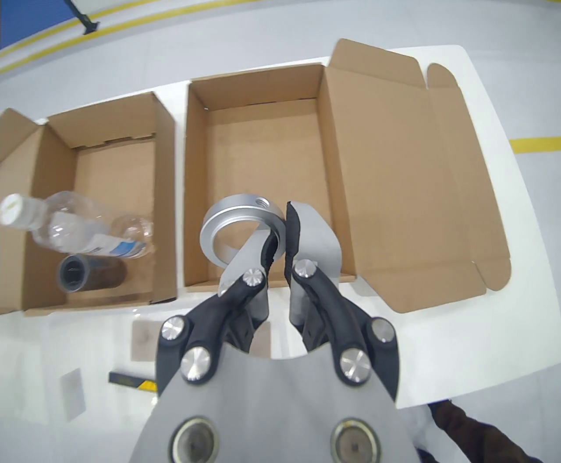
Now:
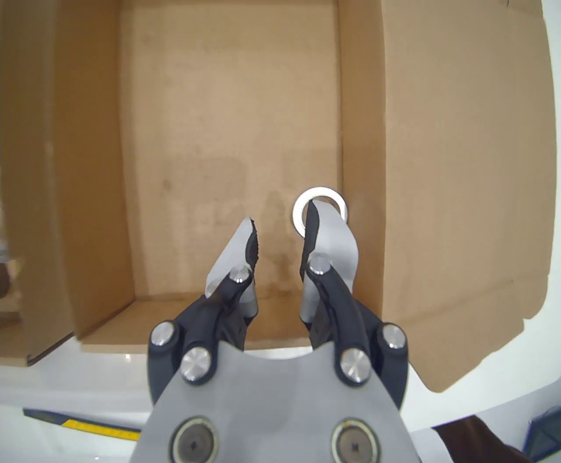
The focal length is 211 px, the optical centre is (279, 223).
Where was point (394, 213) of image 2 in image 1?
[354, 208]
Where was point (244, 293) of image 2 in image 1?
on the gripper
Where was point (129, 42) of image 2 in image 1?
[212, 141]
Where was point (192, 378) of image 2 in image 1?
on the gripper
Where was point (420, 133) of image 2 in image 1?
[364, 169]
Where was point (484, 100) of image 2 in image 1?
[409, 147]
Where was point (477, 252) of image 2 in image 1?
[425, 235]
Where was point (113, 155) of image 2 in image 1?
[203, 197]
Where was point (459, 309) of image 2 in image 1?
[418, 271]
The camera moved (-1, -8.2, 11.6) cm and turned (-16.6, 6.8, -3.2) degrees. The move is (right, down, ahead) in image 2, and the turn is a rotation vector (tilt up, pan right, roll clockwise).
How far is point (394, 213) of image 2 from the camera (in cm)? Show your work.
Same point in image 1: (354, 208)
Lens distortion: small
With the camera's turn undone = (354, 208) rotated by (16.6, -6.8, 3.2) degrees = (333, 149)
Disparity in y = 149 − 213 = -64 px
Pixels from centre = 149 − 223 = -74 px
Depth = (focal length × move down − pixels from centre × move ahead) / disparity = (211 × (-8.2) − (-74) × 11.6) / (-64) = (-1730.2 − (-858.4)) / (-64) = -871.8 / (-64) = 13.6 cm
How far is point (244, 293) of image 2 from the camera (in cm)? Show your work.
Same point in image 1: it moves with the camera, so can't triangulate
Estimated depth ≈ 8.7 cm
